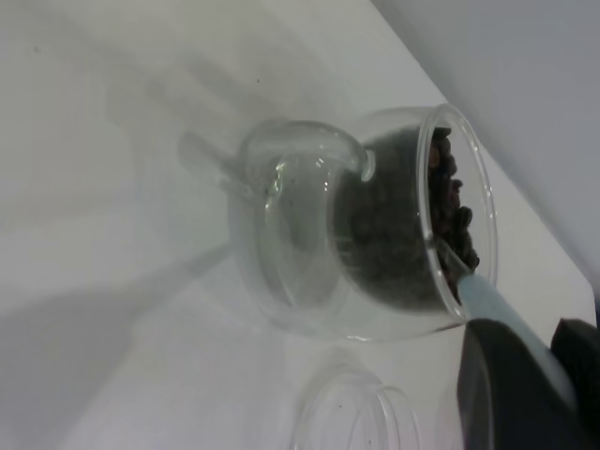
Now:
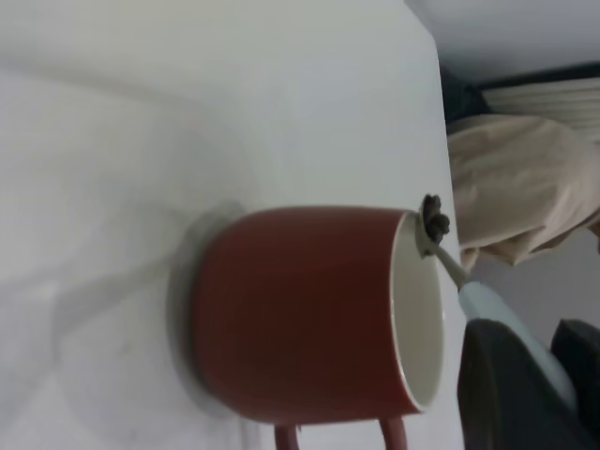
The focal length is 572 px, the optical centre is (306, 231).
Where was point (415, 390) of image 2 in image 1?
out of view
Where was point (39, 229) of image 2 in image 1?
[435, 376]
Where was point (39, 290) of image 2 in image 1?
[433, 406]
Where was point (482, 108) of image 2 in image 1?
out of view
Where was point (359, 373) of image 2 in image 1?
out of view
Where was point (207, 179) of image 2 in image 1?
hidden
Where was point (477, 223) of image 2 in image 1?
out of view
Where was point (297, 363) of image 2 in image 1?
out of view
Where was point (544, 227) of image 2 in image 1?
out of view
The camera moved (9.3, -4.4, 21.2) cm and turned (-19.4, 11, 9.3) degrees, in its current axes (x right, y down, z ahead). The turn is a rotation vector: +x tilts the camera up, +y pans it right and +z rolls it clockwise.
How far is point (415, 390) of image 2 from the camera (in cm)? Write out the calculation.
Match in image 1: out of view, so can't triangulate
Depth ≈ 22.2 cm
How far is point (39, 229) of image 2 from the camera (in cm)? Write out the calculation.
Match in image 1: (435, 376)
Lens distortion: small
Corrected for the turn = (435, 376) rotated by (19.4, -11, -9.3) degrees = (326, 165)
Parallax in x = 326 - 39 = 287 px
Pixels from centre = 326 - 306 = 20 px
Depth = (focal length · move right - pixels from centre · move ahead) / parallax = (572 · 9.3 - 20 · 21.2) / 287 = (5319.6 - 424) / 287 = 4895.6 / 287 = 17.1 cm
